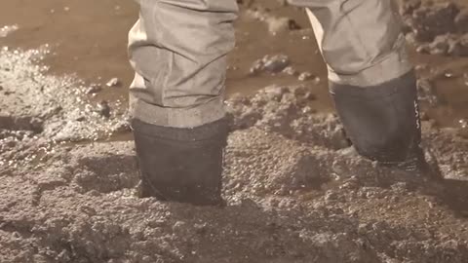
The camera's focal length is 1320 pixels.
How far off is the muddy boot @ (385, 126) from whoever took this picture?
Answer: around 2239 millimetres
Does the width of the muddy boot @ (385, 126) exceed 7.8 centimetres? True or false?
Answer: true
